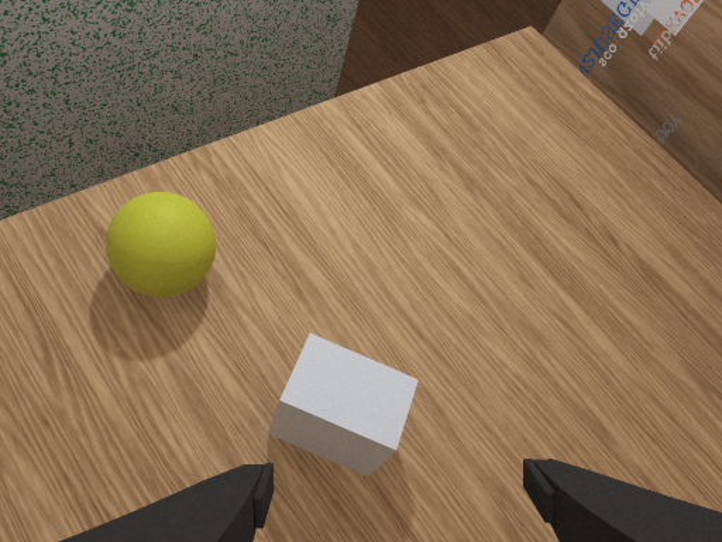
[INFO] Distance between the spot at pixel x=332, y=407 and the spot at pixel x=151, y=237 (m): 0.144
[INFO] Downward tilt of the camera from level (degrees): 56
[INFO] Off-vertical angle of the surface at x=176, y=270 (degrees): 26
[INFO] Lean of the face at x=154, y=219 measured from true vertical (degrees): 82
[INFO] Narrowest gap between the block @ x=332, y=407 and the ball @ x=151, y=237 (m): 0.081
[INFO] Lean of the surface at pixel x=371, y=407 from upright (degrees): 90
